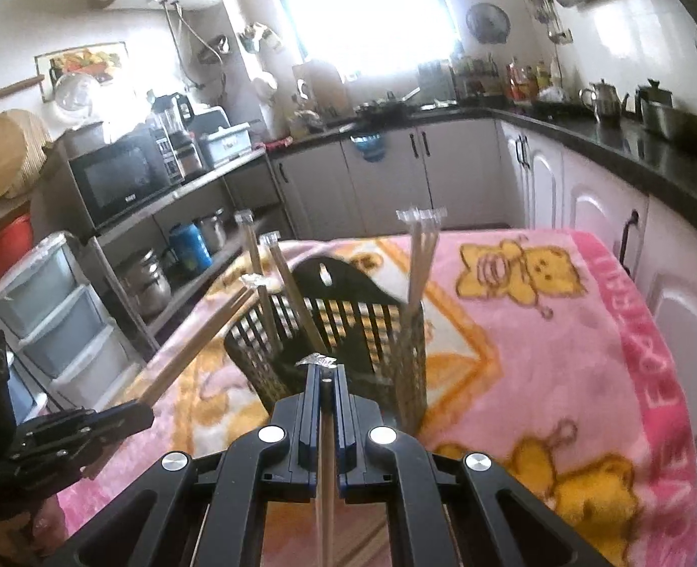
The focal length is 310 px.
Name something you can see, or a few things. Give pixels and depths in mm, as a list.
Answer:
- microwave (120, 179): 799 mm

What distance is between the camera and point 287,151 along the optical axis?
1.631 meters

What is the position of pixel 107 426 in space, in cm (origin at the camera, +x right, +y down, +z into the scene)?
(-14.5, 8.6, 13.0)

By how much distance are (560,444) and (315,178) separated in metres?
1.701

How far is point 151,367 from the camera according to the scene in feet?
1.513

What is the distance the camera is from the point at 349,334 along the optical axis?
0.270 metres

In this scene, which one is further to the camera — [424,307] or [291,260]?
[291,260]

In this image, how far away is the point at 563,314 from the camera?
32.9cm

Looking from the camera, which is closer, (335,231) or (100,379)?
(100,379)

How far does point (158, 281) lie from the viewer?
93.0cm

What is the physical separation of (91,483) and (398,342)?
465 millimetres

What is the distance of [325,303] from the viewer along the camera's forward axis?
0.948 ft

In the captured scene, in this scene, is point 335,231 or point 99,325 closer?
point 99,325

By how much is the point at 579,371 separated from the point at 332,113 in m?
2.103

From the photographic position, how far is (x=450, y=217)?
5.352 ft

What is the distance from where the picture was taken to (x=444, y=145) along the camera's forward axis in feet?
4.625

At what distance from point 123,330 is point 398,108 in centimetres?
162.1

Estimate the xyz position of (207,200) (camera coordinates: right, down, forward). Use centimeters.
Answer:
(-84.2, -50.9, 167.8)
